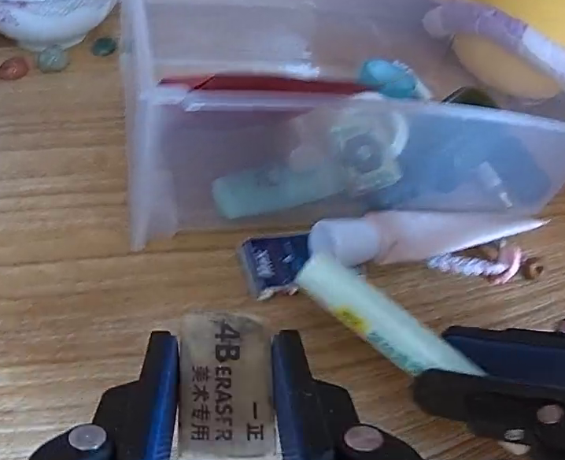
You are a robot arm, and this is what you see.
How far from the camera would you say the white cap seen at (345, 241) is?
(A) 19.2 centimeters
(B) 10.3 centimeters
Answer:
(A)
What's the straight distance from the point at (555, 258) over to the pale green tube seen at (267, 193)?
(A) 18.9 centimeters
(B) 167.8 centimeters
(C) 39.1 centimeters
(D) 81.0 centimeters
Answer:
(A)
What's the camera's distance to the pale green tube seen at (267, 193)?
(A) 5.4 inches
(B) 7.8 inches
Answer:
(B)
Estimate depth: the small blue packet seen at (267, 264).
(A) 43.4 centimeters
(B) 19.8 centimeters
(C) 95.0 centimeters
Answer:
(B)
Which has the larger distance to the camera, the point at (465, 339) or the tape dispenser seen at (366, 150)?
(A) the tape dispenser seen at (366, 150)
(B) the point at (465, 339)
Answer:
(A)
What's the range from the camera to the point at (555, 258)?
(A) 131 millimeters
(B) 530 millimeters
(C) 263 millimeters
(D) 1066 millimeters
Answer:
(C)
